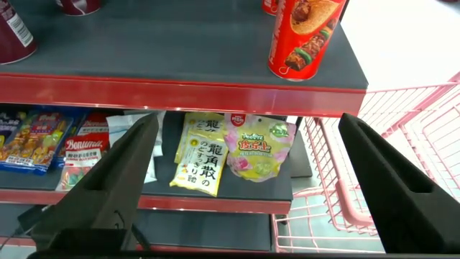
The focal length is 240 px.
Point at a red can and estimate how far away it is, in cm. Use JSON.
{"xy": [302, 36], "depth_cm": 25.0}
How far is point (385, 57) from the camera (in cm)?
192.1
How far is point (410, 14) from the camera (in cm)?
228.5
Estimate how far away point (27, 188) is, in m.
0.637
